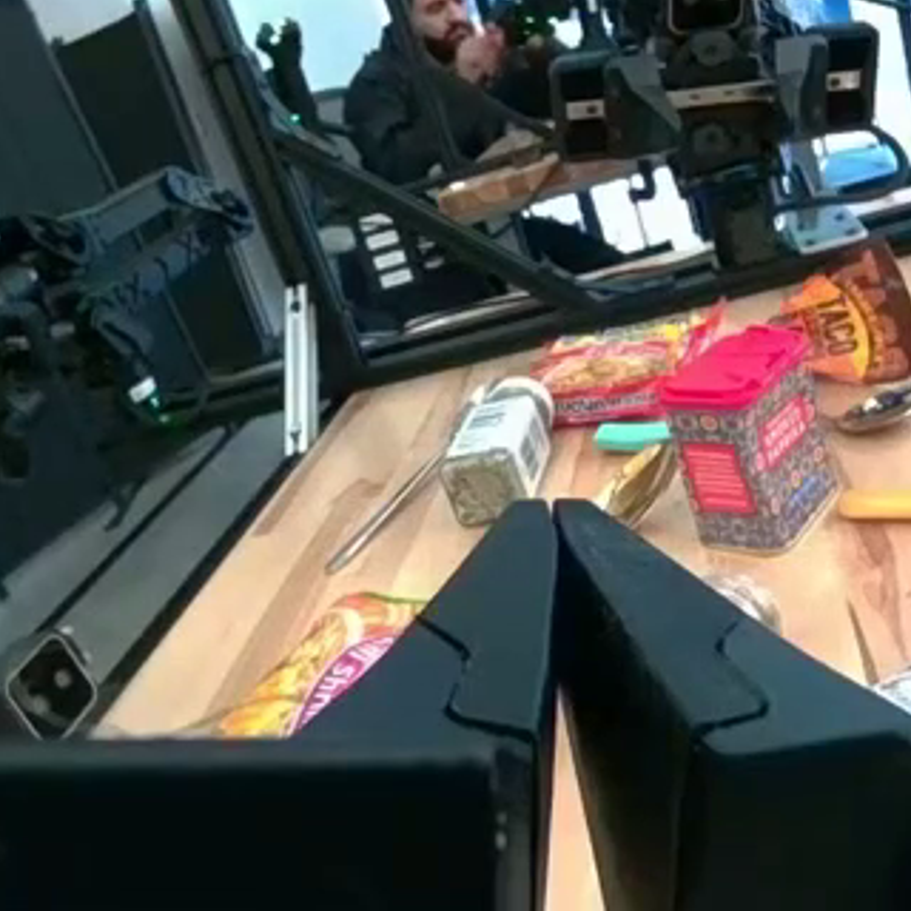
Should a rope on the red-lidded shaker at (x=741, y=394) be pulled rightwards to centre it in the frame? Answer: no
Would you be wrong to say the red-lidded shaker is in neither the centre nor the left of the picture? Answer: no
